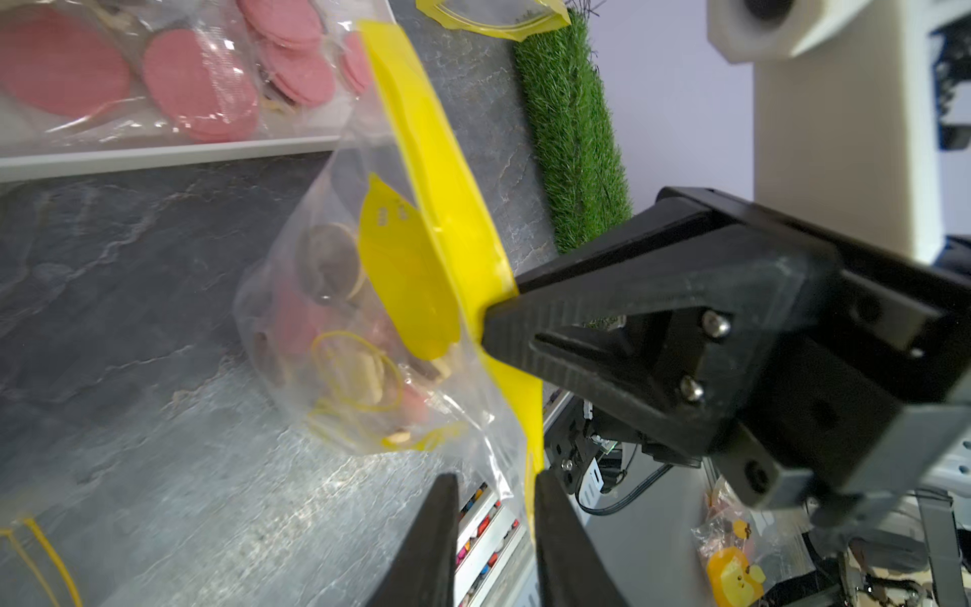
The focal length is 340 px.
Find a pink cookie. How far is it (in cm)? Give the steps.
Position in the image: (200, 87)
Edge pixels: (172, 118), (231, 54)
Size in pixels = √((231 − 172)² + (118 − 54)²) = 87 px
True size ≈ 4.1 cm
Depth = focal length × true size / size in pixels = 340 × 4.1 / 87 = 16.0 cm
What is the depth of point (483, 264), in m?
0.096
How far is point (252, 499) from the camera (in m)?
0.184
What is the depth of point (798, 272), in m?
0.071
